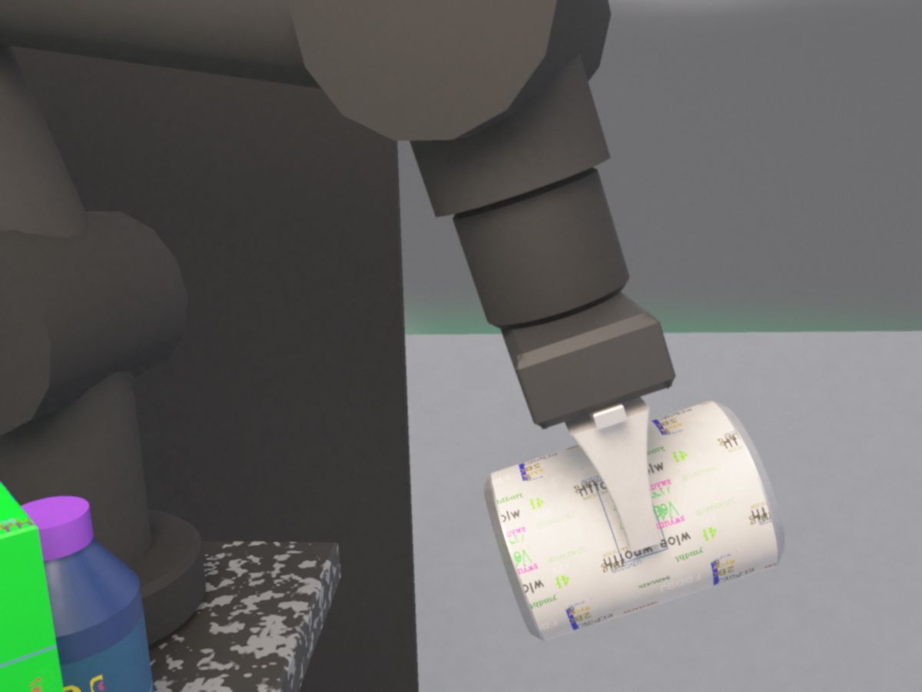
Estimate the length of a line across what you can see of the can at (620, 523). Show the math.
Actual size: about 10.9 cm
Opposite edges: (503, 562), (767, 475)
Apparent size = sqrt((767 - 503)^2 + (562 - 475)^2) = 278 px
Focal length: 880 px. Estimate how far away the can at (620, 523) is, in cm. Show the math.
Depth = focal length * actual size / apparent size = 880 * 10.9 / 278 = 34.5 cm
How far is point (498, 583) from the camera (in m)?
2.34
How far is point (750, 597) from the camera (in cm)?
225.1
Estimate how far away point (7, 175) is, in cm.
41.6
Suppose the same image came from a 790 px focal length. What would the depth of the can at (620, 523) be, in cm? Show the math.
Depth = focal length * actual size / apparent size = 790 * 10.9 / 278 = 31.0 cm
